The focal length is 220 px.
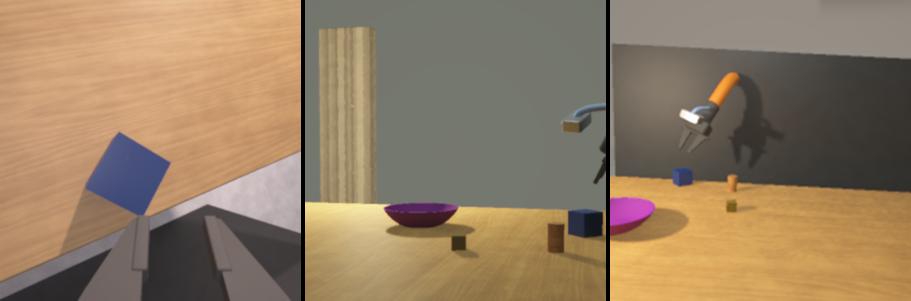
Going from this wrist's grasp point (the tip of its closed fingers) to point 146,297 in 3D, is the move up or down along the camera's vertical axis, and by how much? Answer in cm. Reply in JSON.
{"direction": "down", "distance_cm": 28.3}

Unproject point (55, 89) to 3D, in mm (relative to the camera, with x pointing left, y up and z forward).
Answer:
(86, 55, 202)

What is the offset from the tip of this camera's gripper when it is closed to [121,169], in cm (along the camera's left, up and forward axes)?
(3.4, 2.1, 5.7)

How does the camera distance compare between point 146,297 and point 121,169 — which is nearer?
point 121,169

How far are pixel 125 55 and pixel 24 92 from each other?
0.099 m

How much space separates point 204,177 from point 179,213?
682 mm

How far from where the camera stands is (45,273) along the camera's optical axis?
736mm

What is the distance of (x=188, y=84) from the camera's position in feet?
0.787

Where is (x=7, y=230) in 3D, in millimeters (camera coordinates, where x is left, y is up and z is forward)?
(118, -66, 184)

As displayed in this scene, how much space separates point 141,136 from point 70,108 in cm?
7.1

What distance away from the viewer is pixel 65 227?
0.644 feet

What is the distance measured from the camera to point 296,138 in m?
0.278

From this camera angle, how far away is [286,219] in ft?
3.367

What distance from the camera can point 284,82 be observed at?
27.9cm

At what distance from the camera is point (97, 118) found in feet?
0.690

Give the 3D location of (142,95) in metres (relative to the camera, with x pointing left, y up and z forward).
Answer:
(0.008, 0.057, 0.224)

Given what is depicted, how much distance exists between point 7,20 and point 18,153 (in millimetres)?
116

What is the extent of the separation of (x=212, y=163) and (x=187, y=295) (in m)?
0.338

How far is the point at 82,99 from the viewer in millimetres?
208

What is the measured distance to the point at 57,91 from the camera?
202 mm

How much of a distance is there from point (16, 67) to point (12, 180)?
0.320ft
